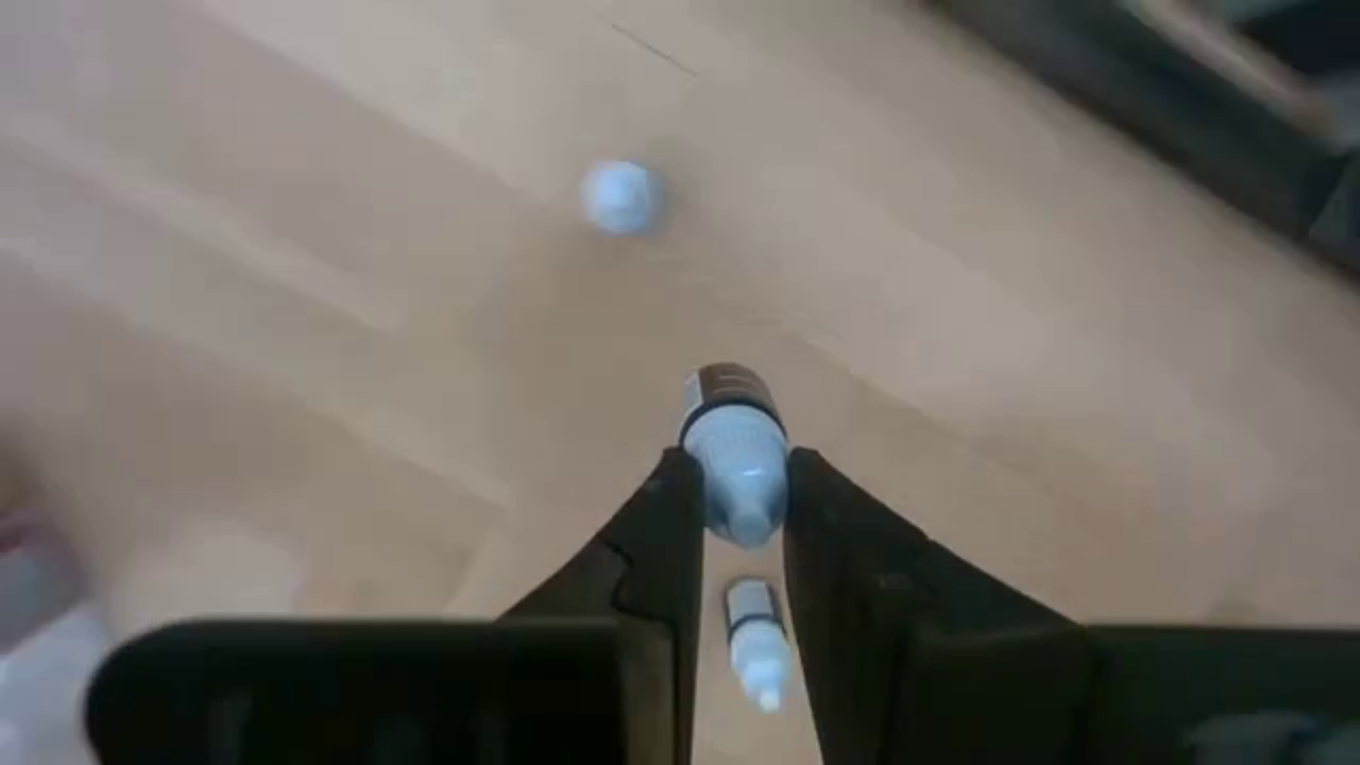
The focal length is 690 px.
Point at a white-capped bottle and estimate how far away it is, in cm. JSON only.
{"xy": [619, 196], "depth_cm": 17.3}
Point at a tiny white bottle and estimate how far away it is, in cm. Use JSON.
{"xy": [732, 460], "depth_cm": 9.7}
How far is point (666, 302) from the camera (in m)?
0.208
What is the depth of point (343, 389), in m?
0.214
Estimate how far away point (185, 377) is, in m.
0.213
